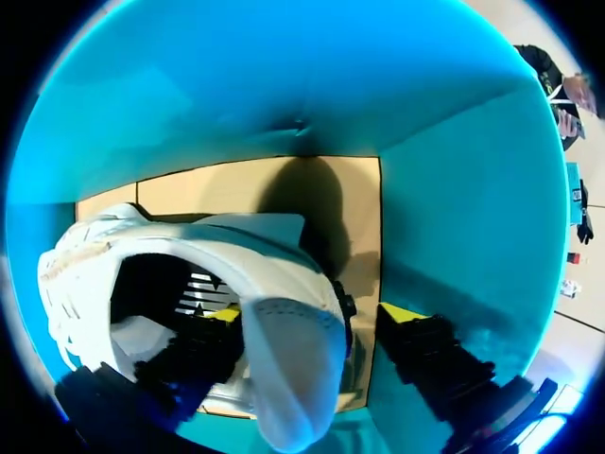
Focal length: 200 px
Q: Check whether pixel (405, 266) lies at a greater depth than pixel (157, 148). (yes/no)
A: yes
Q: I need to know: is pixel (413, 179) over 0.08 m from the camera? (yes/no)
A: yes
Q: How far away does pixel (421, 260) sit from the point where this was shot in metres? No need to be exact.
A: 0.11 m
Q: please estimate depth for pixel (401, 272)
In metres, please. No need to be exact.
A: 0.13 m
